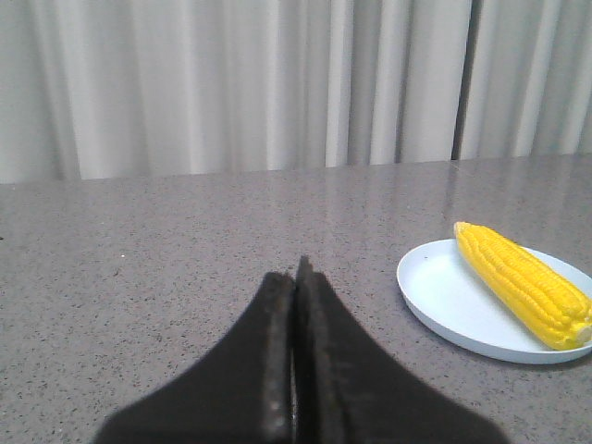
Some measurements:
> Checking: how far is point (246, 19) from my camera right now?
71.7 cm
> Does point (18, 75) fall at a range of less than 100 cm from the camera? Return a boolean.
true
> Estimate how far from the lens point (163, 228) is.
57.8 cm
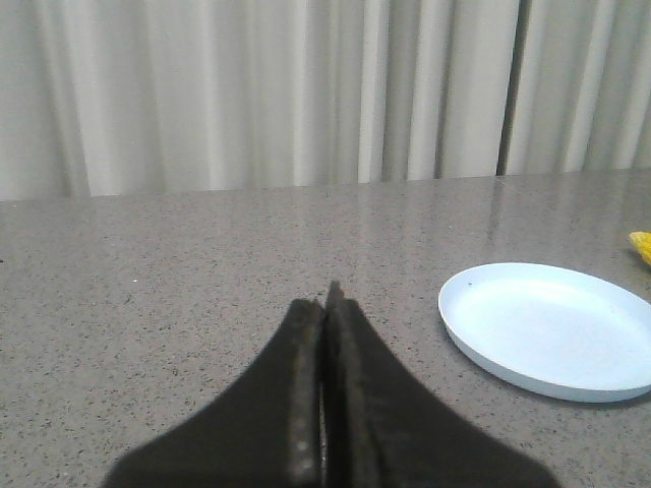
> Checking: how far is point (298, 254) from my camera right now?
56.8 cm
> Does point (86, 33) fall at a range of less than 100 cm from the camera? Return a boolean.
true
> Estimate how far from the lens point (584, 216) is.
67.8 cm
